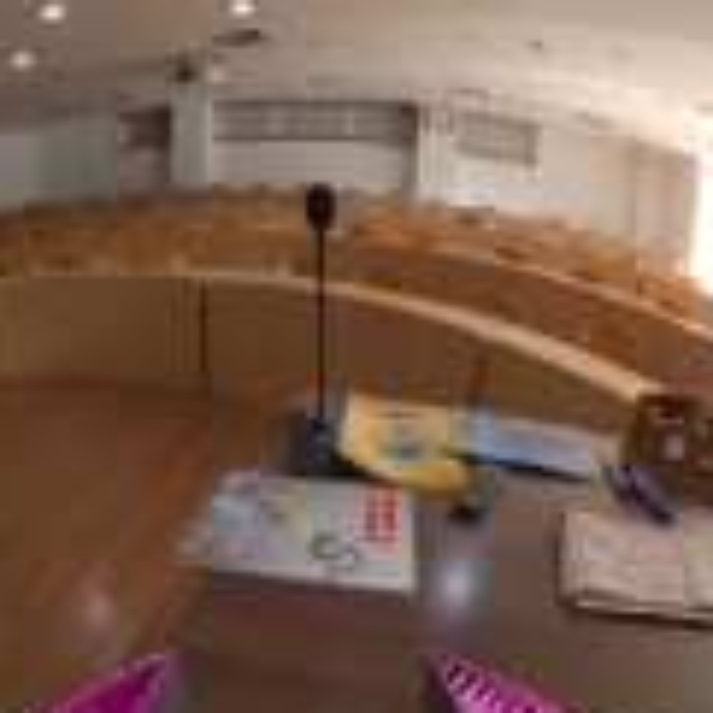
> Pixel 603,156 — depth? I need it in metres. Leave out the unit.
6.48
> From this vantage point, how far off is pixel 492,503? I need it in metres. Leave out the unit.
0.72
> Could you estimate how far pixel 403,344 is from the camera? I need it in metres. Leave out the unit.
2.45
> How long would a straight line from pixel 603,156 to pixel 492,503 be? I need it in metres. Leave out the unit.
7.46
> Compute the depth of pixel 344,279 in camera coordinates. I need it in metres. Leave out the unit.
3.84
